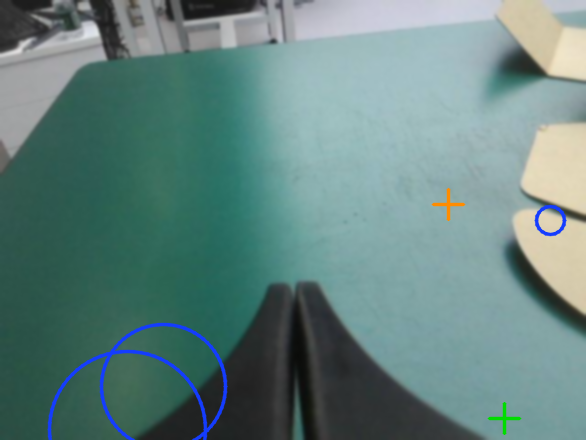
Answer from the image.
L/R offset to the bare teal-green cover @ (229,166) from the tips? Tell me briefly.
My estimate is 6.1 cm to the left.
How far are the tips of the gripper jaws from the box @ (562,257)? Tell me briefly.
30.0 cm from the fingertips.
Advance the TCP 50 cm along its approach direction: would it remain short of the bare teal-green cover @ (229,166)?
no
